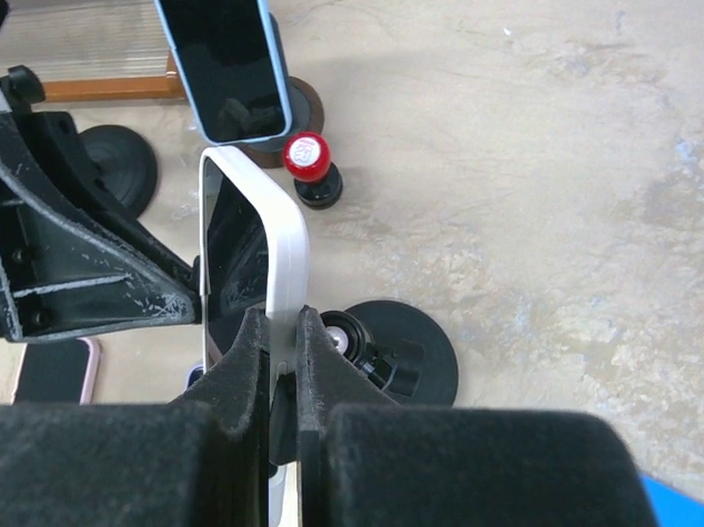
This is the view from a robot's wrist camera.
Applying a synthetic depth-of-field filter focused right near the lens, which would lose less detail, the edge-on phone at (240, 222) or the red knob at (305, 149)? the edge-on phone
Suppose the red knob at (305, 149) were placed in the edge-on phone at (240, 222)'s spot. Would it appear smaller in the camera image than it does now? no
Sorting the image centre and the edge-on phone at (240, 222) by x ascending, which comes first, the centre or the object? the object
